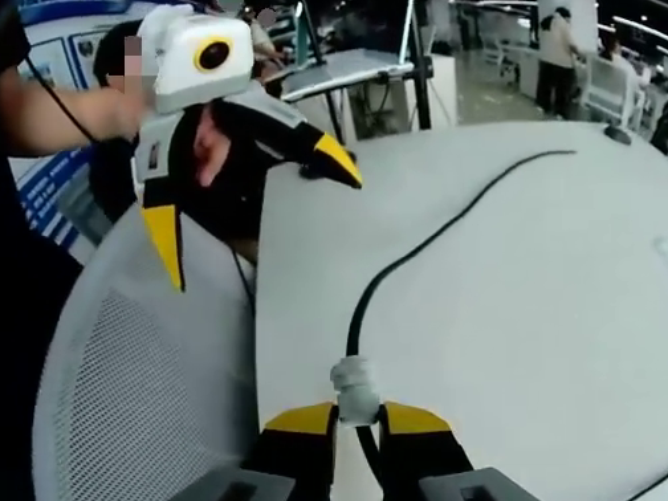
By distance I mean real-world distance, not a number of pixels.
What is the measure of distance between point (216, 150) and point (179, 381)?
206 millimetres

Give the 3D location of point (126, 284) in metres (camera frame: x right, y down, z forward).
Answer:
(-0.197, 0.028, 0.211)

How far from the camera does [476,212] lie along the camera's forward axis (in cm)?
33.4

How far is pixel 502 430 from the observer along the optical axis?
0.15 metres

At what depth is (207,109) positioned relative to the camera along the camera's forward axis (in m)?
0.19

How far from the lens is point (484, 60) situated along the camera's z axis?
133.20 inches

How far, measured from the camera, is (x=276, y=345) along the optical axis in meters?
0.26

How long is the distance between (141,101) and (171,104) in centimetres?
5.3

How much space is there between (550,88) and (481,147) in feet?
10.83

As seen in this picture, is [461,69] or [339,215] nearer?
[339,215]

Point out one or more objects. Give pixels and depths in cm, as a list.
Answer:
- white table (561, 338): 18.9 cm

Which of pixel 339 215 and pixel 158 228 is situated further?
pixel 339 215

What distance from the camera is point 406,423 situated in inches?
3.19

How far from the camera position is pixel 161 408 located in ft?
0.58

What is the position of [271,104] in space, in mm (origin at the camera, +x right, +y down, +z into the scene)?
(-50, -115, 194)

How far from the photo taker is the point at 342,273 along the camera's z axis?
0.31 meters

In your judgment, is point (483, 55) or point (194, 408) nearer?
point (194, 408)

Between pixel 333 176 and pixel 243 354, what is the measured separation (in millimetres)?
207
